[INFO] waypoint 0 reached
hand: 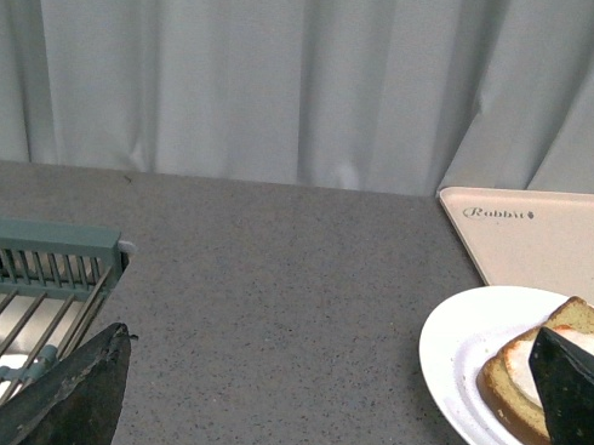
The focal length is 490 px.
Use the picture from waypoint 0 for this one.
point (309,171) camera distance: 27.6in
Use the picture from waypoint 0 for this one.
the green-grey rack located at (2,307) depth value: 19.6in
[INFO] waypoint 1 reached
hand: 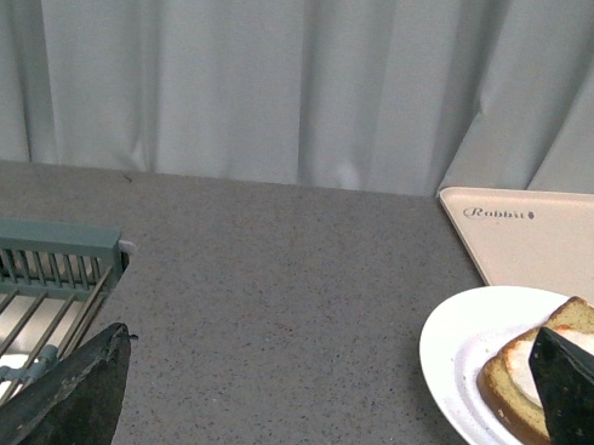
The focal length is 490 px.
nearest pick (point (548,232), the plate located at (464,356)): the plate located at (464,356)
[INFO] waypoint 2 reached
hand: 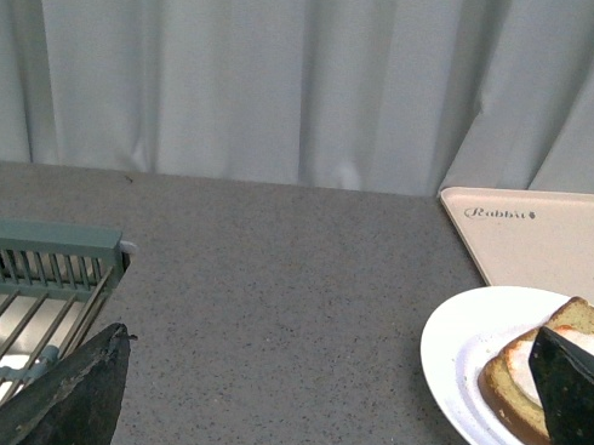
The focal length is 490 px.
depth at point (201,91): 25.3in
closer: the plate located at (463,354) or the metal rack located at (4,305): the plate
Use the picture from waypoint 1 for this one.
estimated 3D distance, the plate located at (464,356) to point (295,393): 5.9in
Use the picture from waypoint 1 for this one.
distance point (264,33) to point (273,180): 7.8in
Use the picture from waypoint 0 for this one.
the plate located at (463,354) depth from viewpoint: 16.3in
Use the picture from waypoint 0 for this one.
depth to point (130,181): 27.5in
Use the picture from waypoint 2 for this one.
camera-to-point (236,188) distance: 27.6in
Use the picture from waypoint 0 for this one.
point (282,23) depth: 23.5in
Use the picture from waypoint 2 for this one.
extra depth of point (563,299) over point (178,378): 3.3in
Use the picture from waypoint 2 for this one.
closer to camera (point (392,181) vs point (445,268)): point (445,268)
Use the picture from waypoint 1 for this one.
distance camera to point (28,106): 26.8in
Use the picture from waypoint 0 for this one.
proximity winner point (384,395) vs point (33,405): point (33,405)
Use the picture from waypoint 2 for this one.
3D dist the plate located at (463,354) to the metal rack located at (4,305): 18.3in
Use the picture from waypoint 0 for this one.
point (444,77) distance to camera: 24.5in
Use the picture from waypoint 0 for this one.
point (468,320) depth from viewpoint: 17.2in
